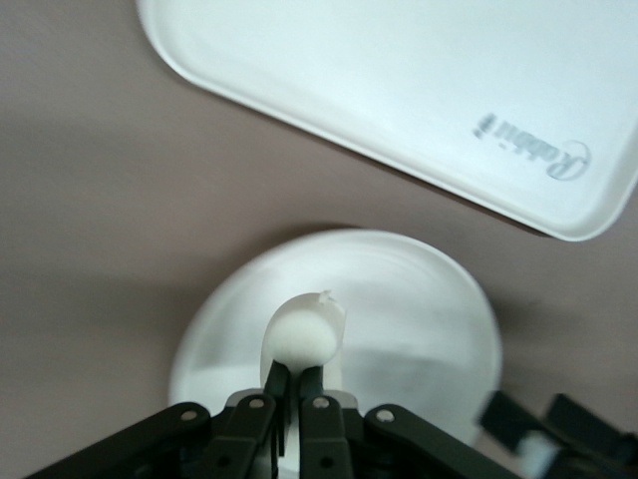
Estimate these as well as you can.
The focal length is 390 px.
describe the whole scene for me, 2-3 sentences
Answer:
A black gripper reaches in from the bottom, at a pale rounded object over a round white plate. A white rectangular tray with rounded corners and some grey lettering sits above it on a grey-brown surface. Another dark, blurry piece of equipment with a pale part shows at the lower right.
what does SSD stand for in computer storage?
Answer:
Solid-state drive
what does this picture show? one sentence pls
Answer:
A black robot gripper at a soft-looking white object over a round white plate, with a white rectangular tray nearby on a grey-brown surface.
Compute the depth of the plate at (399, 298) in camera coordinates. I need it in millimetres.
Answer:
The plate at (399, 298) sits about 237 millimeters away.
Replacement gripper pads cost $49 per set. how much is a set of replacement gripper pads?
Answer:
A set costs $49.
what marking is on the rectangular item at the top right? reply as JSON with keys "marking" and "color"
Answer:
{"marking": "script-style lettering, upside down", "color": "grey"}
